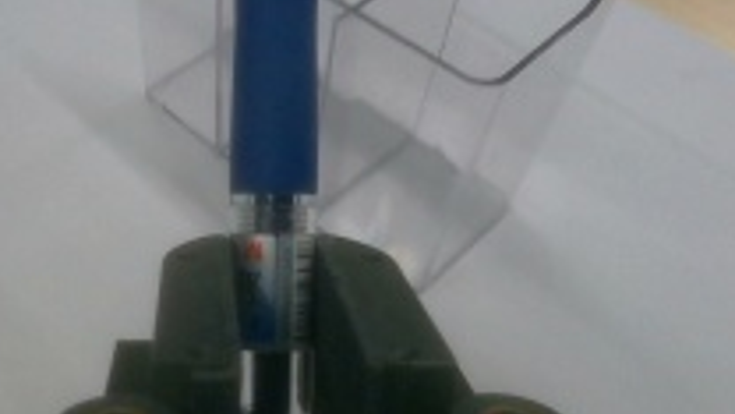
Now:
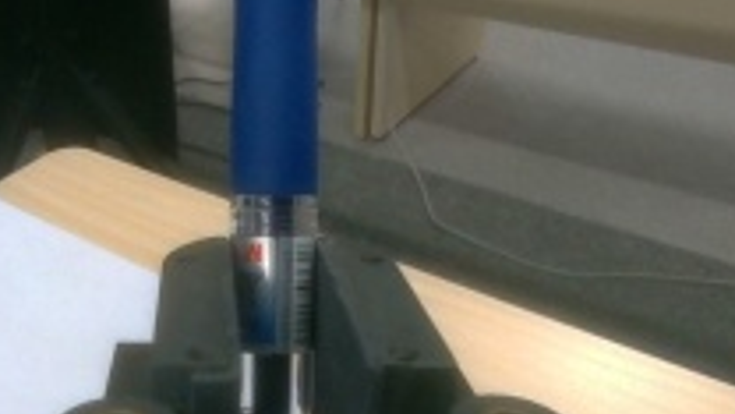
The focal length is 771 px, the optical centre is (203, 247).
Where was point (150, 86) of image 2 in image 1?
out of view
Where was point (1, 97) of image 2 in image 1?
out of view
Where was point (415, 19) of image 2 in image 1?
out of view
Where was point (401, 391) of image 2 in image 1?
on the gripper
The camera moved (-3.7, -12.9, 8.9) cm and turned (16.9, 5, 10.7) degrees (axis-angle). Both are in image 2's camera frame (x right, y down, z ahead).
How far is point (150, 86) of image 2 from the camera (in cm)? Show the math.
Match in image 1: out of view, so can't triangulate
Depth ≈ 142.3 cm
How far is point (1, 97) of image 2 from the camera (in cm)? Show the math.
Match in image 1: out of view, so can't triangulate
Depth ≈ 117.2 cm
